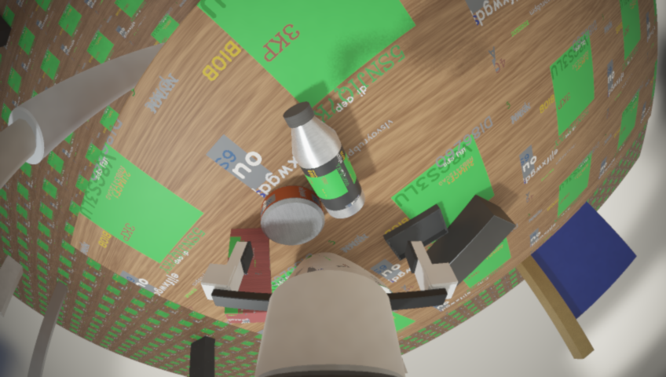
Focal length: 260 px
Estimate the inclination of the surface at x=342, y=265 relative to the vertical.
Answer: 30 degrees
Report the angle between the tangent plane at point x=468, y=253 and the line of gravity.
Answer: 90 degrees
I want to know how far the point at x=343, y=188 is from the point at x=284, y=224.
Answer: 9 cm
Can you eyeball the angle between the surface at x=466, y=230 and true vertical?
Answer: 0 degrees
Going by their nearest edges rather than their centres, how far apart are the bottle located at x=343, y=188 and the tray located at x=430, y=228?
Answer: 13 cm
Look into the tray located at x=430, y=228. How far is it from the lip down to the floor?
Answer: 1 cm
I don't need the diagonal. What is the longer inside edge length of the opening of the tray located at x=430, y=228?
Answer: 10 cm
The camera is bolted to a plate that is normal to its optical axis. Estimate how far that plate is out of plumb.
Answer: 52 degrees
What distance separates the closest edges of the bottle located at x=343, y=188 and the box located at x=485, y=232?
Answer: 23 cm
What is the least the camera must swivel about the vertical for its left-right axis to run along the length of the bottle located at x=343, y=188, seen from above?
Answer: 67 degrees
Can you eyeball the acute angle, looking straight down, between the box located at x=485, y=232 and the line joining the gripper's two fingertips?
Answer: 63 degrees
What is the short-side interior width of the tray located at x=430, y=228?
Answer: 8 cm
